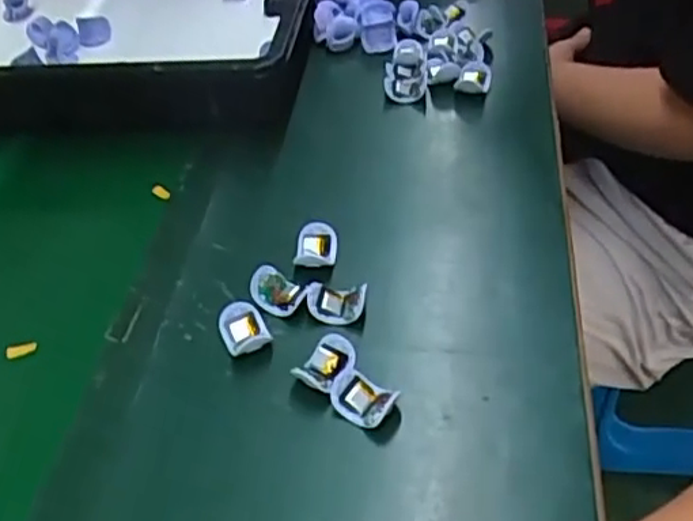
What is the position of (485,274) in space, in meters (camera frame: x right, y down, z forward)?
(0.105, 0.010, 0.589)

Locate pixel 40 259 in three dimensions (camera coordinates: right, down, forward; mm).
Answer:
(-297, -1, 737)

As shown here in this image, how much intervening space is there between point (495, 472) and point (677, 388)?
758 millimetres

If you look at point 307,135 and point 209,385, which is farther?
point 307,135

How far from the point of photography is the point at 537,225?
25.23 inches

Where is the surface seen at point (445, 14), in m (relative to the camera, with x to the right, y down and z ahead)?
(0.108, -0.270, 0.846)

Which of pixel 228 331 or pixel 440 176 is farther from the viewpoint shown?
pixel 440 176

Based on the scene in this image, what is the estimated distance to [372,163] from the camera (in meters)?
0.676

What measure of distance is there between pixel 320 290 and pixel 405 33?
0.393 metres

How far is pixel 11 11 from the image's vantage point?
2.992ft

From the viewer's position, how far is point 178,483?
0.479 m

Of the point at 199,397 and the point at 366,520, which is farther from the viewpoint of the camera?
the point at 199,397

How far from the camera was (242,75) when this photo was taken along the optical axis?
0.676m

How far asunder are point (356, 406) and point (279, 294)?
0.116m

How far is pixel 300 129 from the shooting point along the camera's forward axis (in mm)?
710

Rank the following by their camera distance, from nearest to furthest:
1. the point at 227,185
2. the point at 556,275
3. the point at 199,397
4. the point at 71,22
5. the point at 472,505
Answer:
the point at 472,505
the point at 199,397
the point at 556,275
the point at 227,185
the point at 71,22

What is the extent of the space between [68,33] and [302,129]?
335 millimetres

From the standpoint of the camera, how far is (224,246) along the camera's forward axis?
62.3cm

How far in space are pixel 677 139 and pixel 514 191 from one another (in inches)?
6.44

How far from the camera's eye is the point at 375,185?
65.0 cm

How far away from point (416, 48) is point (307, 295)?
14.32 inches

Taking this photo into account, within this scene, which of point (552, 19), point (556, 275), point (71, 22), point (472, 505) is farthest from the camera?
point (552, 19)

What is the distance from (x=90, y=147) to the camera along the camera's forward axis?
2.517 ft
